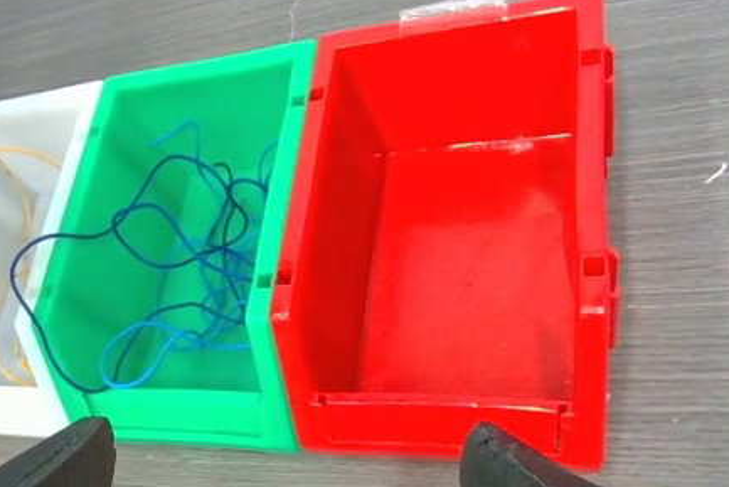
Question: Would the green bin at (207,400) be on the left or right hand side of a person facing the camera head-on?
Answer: right

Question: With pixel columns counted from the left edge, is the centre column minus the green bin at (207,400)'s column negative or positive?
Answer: positive

